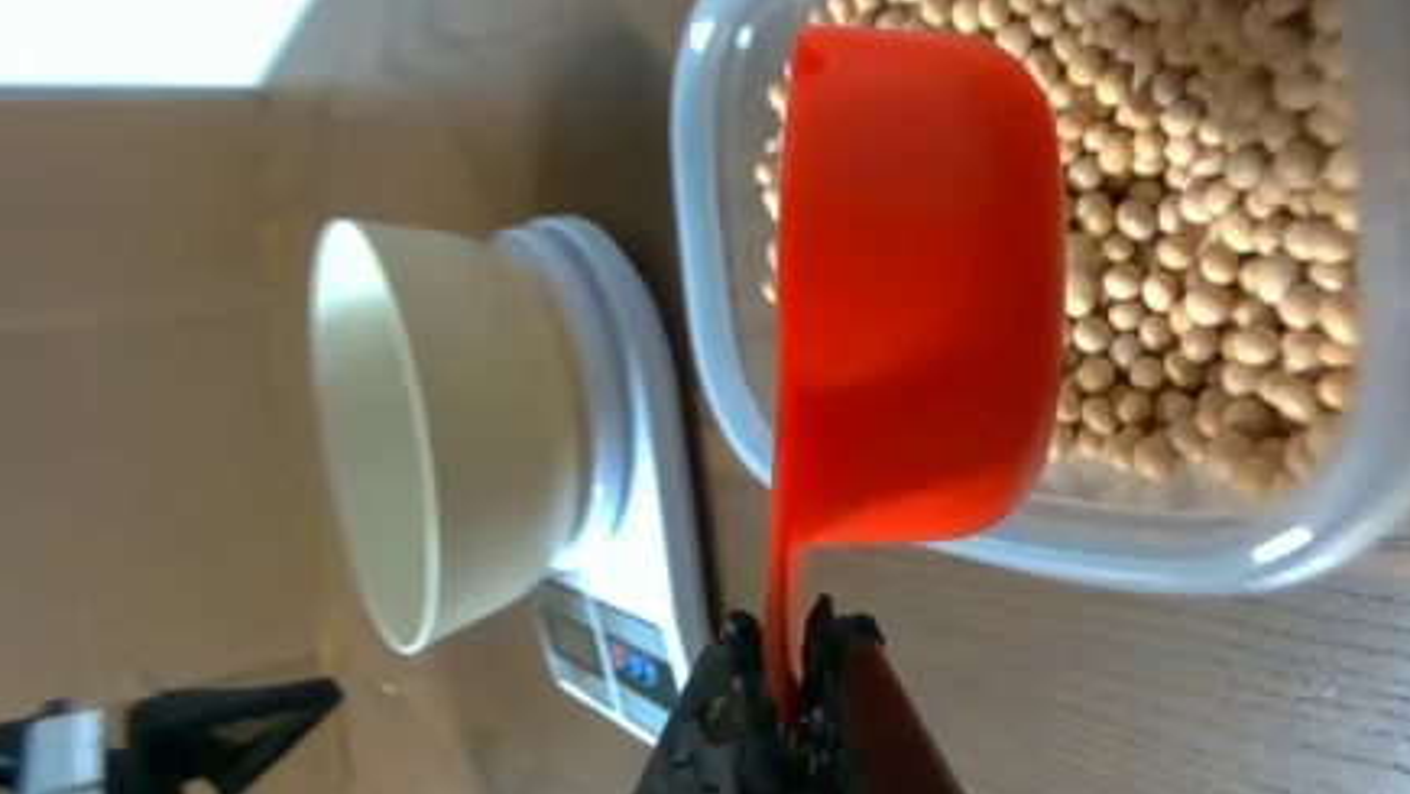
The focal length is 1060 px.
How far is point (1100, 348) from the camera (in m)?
0.171
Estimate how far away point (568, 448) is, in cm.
37.7
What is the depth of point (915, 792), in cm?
6.5
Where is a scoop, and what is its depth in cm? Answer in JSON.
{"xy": [918, 163], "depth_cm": 9.7}
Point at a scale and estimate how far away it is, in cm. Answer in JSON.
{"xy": [623, 591], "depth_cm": 42.2}
